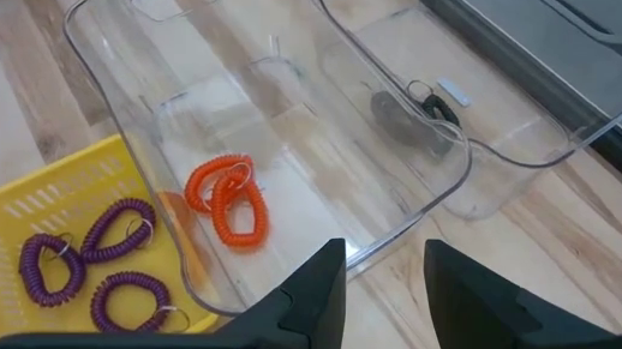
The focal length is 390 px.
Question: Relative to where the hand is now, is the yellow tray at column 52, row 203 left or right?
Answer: left

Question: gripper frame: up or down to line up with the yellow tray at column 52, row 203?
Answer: down

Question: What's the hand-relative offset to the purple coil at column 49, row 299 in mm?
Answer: 206 left; 102 down; 114 forward

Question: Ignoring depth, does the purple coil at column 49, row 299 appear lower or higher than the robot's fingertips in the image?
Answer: lower

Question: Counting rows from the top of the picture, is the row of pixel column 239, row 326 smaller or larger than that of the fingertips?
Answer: larger

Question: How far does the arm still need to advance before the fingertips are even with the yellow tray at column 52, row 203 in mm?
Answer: 156

